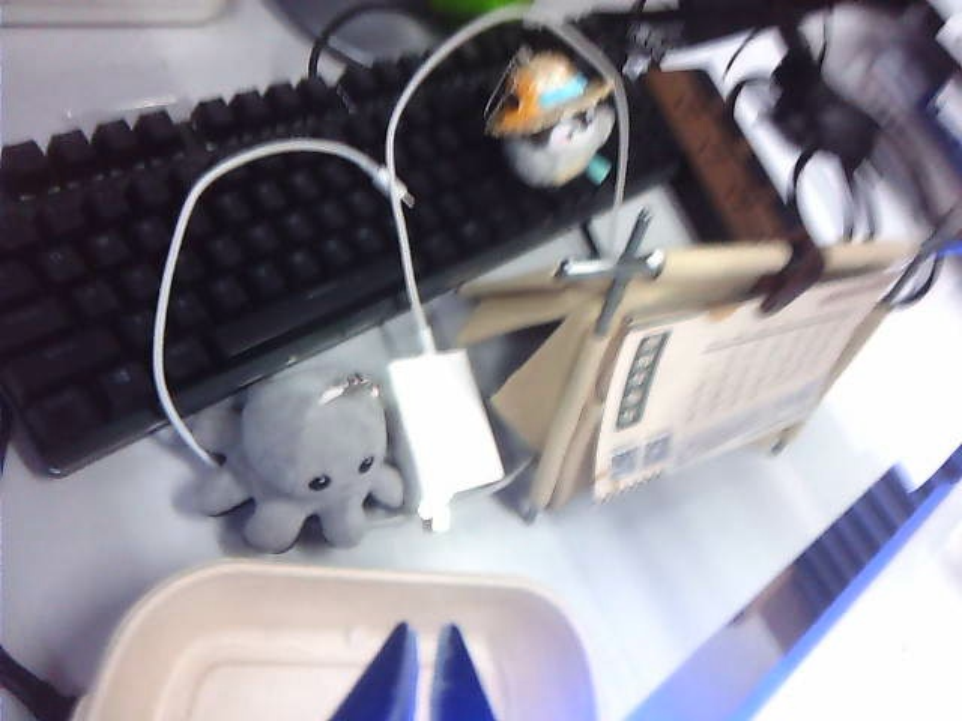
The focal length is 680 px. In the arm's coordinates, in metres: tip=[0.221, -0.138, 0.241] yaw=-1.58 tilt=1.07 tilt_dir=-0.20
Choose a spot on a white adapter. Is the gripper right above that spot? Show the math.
White adapter: pixel (445, 427)
Spot straight below the gripper: (284, 717)
Offset right in the picture ≈ 0.049 m
Offset up in the picture ≈ 0.120 m
Picture right, in the arm's axes = (cos(yaw), sin(yaw)) = (cos(-1.58), sin(-1.58)) = (-0.009, -1.000)
Picture up, in the arm's axes = (-sin(yaw), cos(yaw)) = (1.000, -0.009)
Move = offset right × picture right + offset up × picture up = 0.049 × (-0.009, -1.000) + 0.120 × (1.000, -0.009) = (0.120, -0.050) m
Goal = tip + move = (0.221, -0.138) + (0.120, -0.050) = (0.341, -0.188) m
Length of the move = √(0.120² + (-0.050)²) = 0.130 m
Lined up (within 0.02 m)? 0.130 ≥ 0.02, so no
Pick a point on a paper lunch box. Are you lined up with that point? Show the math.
Paper lunch box: pixel (227, 639)
Spot straight below the gripper: (284, 717)
Offset right in the picture ≈ -0.027 m
Offset up in the picture ≈ 0.027 m
Picture right, in the arm's axes = (cos(yaw), sin(yaw)) = (cos(-1.58), sin(-1.58)) = (-0.009, -1.000)
Picture up, in the arm's axes = (-sin(yaw), cos(yaw)) = (1.000, -0.009)
Move = offset right × picture right + offset up × picture up = -0.027 × (-0.009, -1.000) + 0.027 × (1.000, -0.009) = (0.027, 0.027) m
Goal = tip + move = (0.221, -0.138) + (0.027, 0.027) = (0.248, -0.111) m
Length of the move = √(0.027² + 0.027²) = 0.038 m
Lined up (within 0.02 m)? 0.038 ≥ 0.02, so no
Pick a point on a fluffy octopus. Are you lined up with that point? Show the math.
Fluffy octopus: pixel (307, 473)
Spot straight below the gripper: (284, 717)
Offset right in the picture ≈ -0.011 m, ignoring height (the point only appears right of the landing spot because of the viewpoint)
Offset up in the picture ≈ 0.081 m
Picture right, in the arm's axes = (cos(yaw), sin(yaw)) = (cos(-1.58), sin(-1.58)) = (-0.009, -1.000)
Picture up, in the arm's axes = (-sin(yaw), cos(yaw)) = (1.000, -0.009)
Move = offset right × picture right + offset up × picture up = -0.011 × (-0.009, -1.000) + 0.081 × (1.000, -0.009) = (0.081, 0.010) m
Goal = tip + move = (0.221, -0.138) + (0.081, 0.010) = (0.302, -0.128) m
Length of the move = √(0.081² + 0.010²) = 0.082 m
Lined up (within 0.02 m)? 0.082 ≥ 0.02, so no
